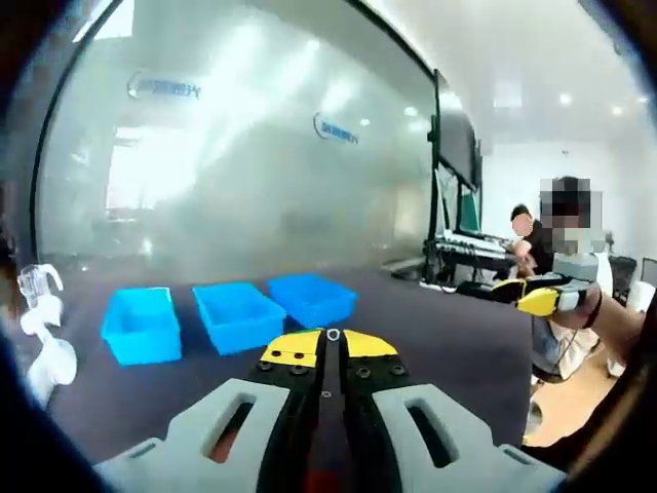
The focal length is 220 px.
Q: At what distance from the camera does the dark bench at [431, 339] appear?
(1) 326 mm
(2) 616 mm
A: 1
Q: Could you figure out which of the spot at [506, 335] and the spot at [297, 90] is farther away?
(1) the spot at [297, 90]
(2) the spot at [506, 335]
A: 1
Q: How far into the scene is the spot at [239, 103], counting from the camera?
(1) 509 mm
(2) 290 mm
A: 1
